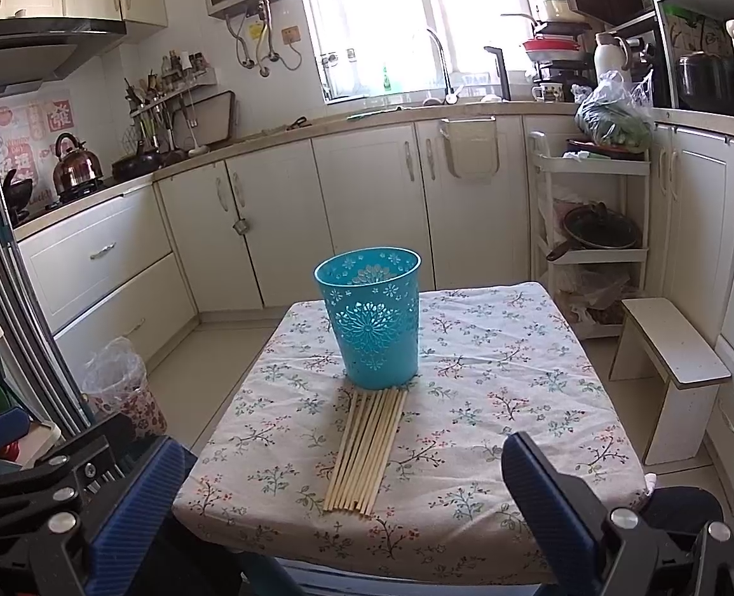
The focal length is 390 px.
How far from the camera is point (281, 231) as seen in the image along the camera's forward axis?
149.7 cm

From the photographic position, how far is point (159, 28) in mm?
1567

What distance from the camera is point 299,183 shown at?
4.592 ft

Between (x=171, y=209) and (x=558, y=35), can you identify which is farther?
(x=171, y=209)

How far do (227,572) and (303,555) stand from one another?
0.130 m

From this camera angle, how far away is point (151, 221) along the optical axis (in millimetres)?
1477

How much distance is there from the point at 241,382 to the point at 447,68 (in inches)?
64.34

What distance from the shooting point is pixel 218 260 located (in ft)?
5.275

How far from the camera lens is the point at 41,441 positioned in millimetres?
361

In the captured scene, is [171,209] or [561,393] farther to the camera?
[171,209]

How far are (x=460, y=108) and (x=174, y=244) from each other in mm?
1309

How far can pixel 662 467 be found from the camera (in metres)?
0.702

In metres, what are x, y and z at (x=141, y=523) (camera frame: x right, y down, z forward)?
(-0.056, 0.055, 0.074)

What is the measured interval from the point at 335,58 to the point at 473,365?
5.725ft

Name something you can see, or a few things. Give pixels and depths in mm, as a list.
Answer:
- floral cloth [502,413]: 427 mm
- low white stool [674,363]: 657 mm
- teal perforated cup [373,318]: 458 mm

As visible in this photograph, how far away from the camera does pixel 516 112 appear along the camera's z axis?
113.6 centimetres

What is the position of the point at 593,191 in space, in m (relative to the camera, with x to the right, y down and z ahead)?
(0.778, -0.378, 1.151)
